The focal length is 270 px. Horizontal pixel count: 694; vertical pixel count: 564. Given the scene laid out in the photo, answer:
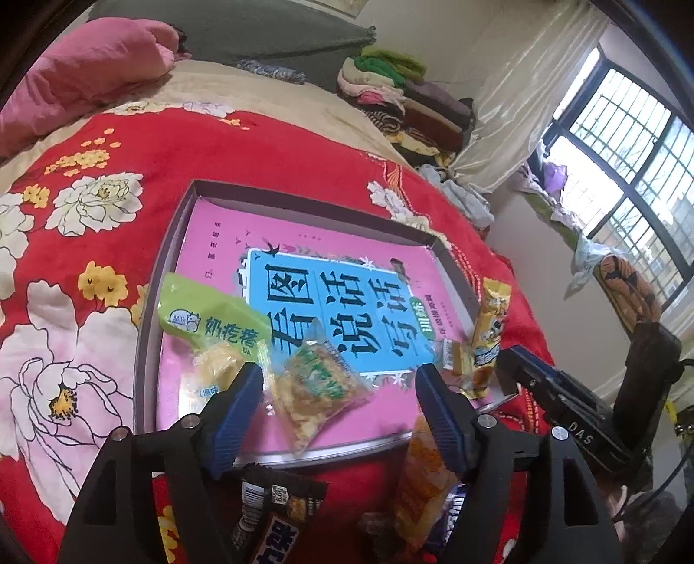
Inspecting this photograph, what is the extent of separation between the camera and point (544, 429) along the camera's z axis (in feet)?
0.82

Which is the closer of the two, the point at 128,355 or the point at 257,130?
the point at 128,355

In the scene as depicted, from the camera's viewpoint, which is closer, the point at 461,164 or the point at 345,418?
the point at 345,418

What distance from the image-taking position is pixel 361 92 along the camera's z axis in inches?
49.51

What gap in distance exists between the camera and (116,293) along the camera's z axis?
13.1 centimetres

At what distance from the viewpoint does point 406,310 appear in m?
0.26

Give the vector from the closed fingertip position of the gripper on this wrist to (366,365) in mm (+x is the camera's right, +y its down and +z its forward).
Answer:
(19, 17, 66)

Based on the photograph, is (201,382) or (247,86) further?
(247,86)

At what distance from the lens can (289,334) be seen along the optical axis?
18.6 cm

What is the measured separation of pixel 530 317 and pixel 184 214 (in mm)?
526

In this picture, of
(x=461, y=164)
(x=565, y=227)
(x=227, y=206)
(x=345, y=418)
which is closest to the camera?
(x=345, y=418)

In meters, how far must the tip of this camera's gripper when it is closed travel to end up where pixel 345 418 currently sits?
0.06

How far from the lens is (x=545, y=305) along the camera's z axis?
4.271ft

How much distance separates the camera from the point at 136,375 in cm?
9.5

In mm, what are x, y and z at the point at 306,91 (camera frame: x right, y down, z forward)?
(-179, -1034, 1045)

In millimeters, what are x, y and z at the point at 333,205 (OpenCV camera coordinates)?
(-8, -97, 273)

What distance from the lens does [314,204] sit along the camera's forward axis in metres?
0.27

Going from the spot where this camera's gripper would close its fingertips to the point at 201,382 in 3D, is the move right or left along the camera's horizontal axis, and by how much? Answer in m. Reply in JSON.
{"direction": "left", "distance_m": 0.069}

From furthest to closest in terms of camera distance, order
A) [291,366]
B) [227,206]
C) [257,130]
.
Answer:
1. [257,130]
2. [227,206]
3. [291,366]

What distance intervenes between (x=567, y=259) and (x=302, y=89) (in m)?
1.76

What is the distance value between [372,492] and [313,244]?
221 millimetres

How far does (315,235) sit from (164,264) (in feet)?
0.51

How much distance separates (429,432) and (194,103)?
61.9cm

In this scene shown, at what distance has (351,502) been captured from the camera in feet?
0.42

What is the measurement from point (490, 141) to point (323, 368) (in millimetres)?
1829

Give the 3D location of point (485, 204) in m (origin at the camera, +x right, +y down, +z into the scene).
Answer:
(0.838, -0.544, 1.338)

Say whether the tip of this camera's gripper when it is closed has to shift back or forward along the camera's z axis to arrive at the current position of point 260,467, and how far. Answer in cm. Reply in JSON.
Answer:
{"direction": "back", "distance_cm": 3.4}
